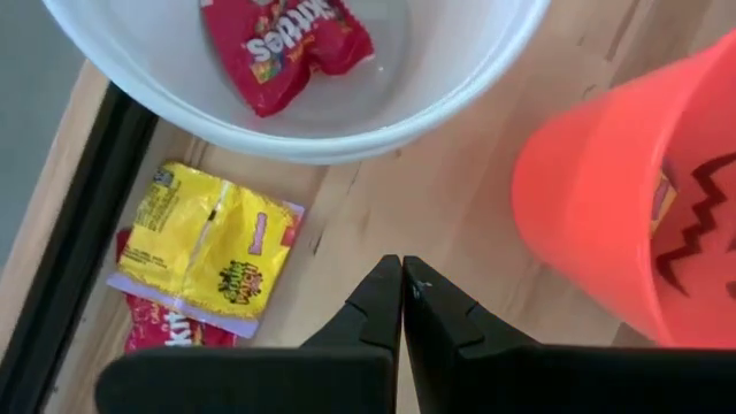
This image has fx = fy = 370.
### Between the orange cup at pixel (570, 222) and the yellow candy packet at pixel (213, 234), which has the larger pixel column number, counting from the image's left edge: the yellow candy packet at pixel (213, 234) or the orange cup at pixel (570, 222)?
the orange cup

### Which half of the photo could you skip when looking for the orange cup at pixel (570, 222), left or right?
left

